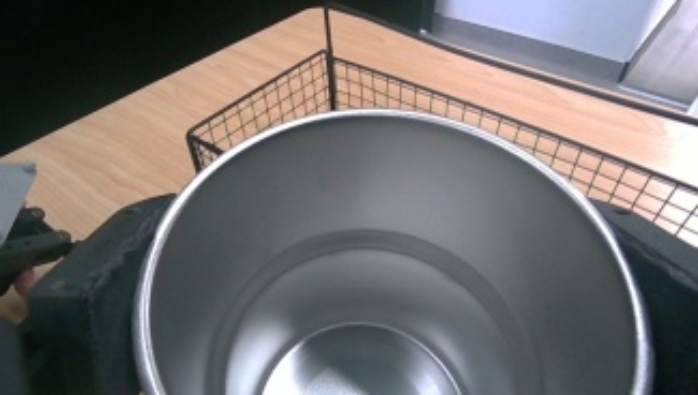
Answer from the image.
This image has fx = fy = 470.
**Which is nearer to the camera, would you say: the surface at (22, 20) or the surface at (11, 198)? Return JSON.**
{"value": "surface at (11, 198)"}

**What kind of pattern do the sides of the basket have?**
The sides of the basket have an open grid of thin crossing wires.

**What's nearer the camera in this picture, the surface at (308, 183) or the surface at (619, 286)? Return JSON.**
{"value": "surface at (619, 286)"}

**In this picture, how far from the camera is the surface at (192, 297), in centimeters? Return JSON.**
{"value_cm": 8.0}

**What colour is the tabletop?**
Light wood brown

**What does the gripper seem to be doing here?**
It seems to be holding a metal container near a wire basket, perhaps to put it in or take it out.

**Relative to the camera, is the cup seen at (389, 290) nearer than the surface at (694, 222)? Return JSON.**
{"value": true}

